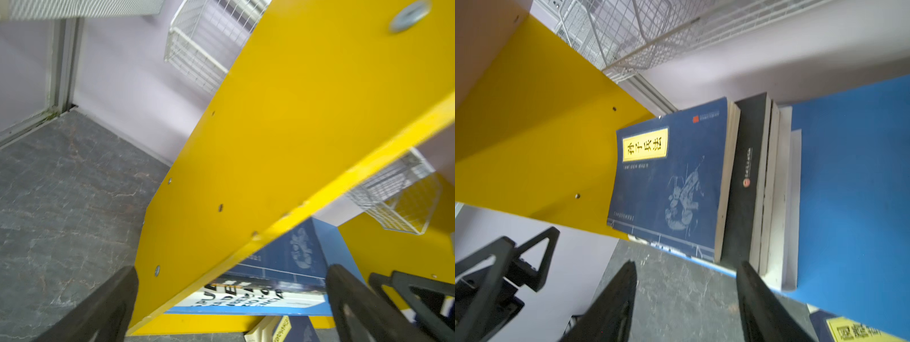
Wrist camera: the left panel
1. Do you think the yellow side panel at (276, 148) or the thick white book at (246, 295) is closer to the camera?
the yellow side panel
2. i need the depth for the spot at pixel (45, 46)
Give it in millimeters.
365 millimeters
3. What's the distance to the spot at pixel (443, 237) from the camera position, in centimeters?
38.1 centimeters
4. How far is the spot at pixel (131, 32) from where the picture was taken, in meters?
0.380 meters
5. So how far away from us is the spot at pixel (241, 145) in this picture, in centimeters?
15.3 centimeters
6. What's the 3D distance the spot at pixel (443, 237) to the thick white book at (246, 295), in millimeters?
441 millimeters
